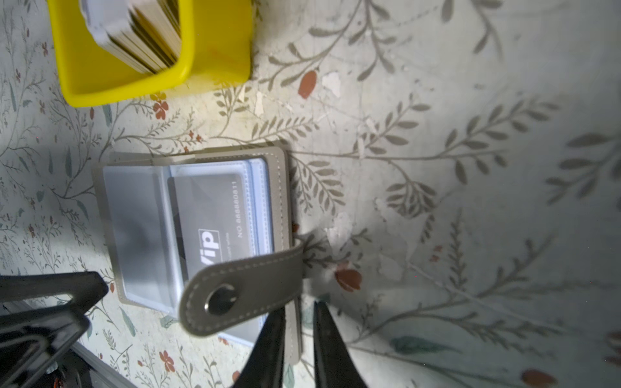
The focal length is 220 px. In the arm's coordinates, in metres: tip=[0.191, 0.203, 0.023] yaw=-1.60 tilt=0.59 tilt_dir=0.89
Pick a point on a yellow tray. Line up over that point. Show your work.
Yellow tray: pixel (98, 80)
Going straight down, the gripper lands at: (310, 296)
Offset right in the image: about -0.101 m
Offset up in the image: about 0.100 m
Image right, in the arm's axes = (cos(yaw), sin(yaw)) = (cos(-1.60), sin(-1.60)) = (-0.029, -1.000)
Image up, in the arm's axes = (-sin(yaw), cos(yaw)) = (1.000, -0.029)
Move = offset right * image right + offset up * image up = -0.101 * (-0.029, -1.000) + 0.100 * (1.000, -0.029) = (0.103, 0.098) m
Goal = tip + move = (0.191, 0.203) + (0.103, 0.098) = (0.294, 0.301) m
Length of the move = sqrt(0.103^2 + 0.098^2) = 0.142 m
Lined up already (within 0.02 m)? 0.142 >= 0.02, so no
